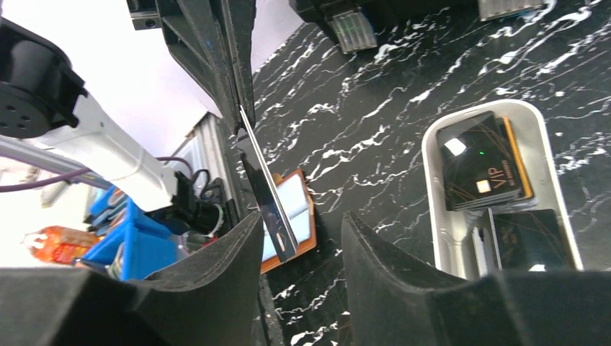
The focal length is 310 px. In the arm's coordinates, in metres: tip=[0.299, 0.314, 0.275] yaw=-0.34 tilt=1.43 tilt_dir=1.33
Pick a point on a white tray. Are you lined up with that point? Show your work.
White tray: pixel (452, 243)
Going straight down, the gripper lands at: (443, 291)
Gap right in the image ≈ 0.024 m
Gap up in the image ≈ 0.043 m
Image right, in the arm's axes = (cos(yaw), sin(yaw)) = (cos(-0.34), sin(-0.34)) = (0.943, -0.333)
Image up, in the arm's axes = (-sin(yaw), cos(yaw)) = (0.333, 0.943)
Move = gap right × image right + gap up × image up = 0.024 × (0.943, -0.333) + 0.043 × (0.333, 0.943) = (0.037, 0.033) m
New position = tip + move = (0.299, 0.314) + (0.037, 0.033) = (0.336, 0.347) m
Distance to move = √(0.037² + 0.033²) = 0.050 m
Lined up (within 0.02 m)? 0.050 ≥ 0.02, so no
